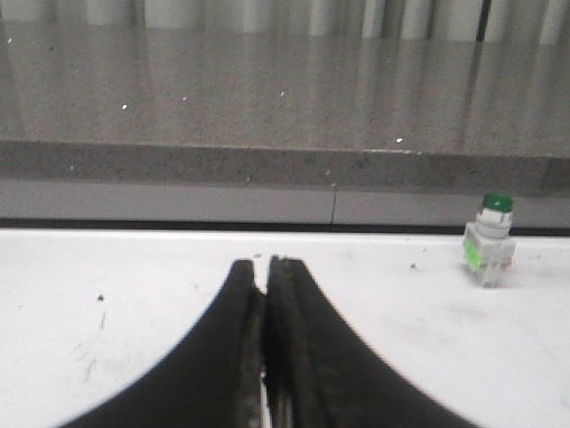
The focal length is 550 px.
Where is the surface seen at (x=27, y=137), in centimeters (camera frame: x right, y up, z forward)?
(-24.0, 7.1, 50.4)

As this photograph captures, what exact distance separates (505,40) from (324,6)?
0.39 meters

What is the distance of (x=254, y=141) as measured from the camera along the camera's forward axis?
527 mm

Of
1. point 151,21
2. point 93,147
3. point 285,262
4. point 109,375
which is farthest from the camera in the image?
point 151,21

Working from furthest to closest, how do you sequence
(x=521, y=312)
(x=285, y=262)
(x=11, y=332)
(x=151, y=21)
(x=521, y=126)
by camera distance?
(x=151, y=21) → (x=521, y=126) → (x=521, y=312) → (x=11, y=332) → (x=285, y=262)

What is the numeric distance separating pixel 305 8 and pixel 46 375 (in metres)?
0.91

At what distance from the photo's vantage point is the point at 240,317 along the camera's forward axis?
0.308ft

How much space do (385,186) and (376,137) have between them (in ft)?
0.18

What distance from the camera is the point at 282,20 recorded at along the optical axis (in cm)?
111.7

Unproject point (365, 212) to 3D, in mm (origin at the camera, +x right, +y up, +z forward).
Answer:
(83, 2, 566)

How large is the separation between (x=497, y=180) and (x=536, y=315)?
13.8cm

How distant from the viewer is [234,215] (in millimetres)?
559

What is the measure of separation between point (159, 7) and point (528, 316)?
890 mm

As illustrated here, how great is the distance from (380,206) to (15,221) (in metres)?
0.36

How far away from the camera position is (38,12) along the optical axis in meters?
1.05

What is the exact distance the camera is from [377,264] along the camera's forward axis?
52.1 cm

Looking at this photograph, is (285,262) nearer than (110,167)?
Yes

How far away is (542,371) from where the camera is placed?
41.1 centimetres

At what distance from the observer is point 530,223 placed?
58.7cm

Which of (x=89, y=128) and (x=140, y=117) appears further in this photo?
(x=140, y=117)

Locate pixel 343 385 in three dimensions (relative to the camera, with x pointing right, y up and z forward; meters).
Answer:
(0.007, -0.022, 0.073)

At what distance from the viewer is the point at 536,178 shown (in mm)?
547

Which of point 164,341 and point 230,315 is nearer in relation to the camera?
point 230,315
